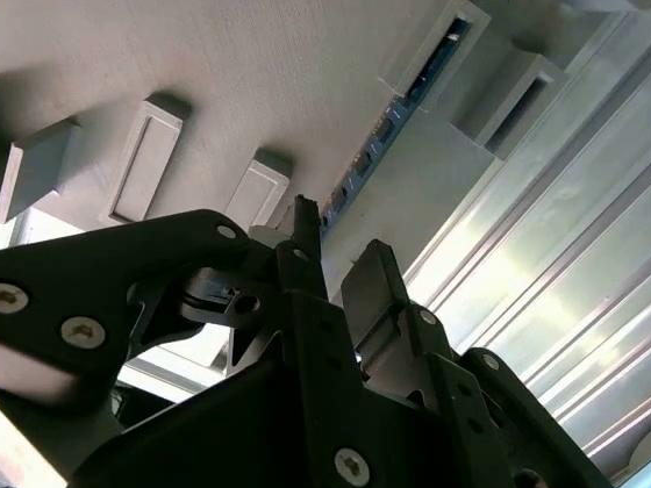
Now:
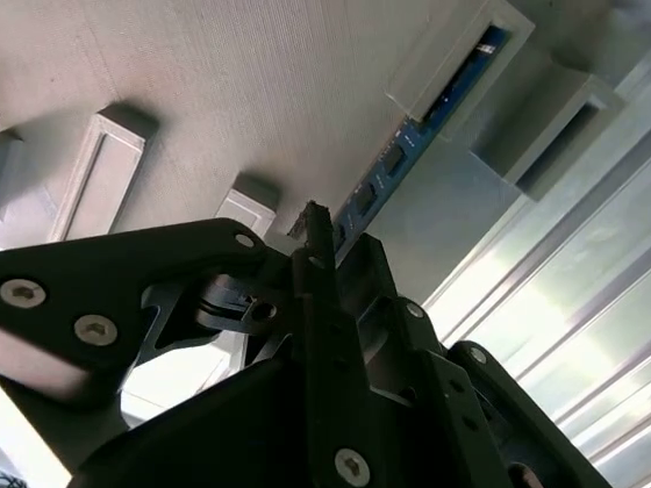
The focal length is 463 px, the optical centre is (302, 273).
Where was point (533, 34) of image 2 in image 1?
[490, 24]
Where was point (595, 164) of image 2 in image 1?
[557, 132]
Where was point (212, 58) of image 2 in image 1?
[235, 53]
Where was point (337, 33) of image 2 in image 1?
[336, 29]
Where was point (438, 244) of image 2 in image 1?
[427, 205]
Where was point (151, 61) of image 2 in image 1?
[186, 56]
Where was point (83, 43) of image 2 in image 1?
[131, 44]
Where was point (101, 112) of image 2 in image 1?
[147, 99]
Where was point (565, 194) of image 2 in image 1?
[533, 159]
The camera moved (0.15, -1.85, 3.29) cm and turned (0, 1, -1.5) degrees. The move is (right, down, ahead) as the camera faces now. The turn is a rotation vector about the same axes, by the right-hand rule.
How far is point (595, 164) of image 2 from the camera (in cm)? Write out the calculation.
Match in image 1: (557, 132)
Lens distortion: small
Corrected for the turn = (557, 132) rotated by (0, -1, 1.5) degrees = (550, 140)
Parallax in x = 550 - 595 = -45 px
Pixels from centre = 550 - 302 = 248 px
Depth = (focal length * move right - pixels from centre * move ahead) / parallax = (463 * 0.15 - 248 * 3.29) / (-45) = (69.45 - 815.92) / (-45) = -746.47 / (-45) = 16.6 cm
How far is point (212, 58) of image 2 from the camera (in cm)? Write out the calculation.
Match in image 1: (235, 53)
Lens distortion: small
Corrected for the turn = (235, 53) rotated by (0, -1, 1.5) degrees = (233, 51)
Parallax in x = 233 - 212 = 21 px
Pixels from centre = 233 - 302 = -69 px
Depth = (focal length * move right - pixels from centre * move ahead) / parallax = (463 * 0.15 - (-69) * 3.29) / 21 = (69.45 - (-227.01)) / 21 = 296.46 / 21 = 14.1 cm
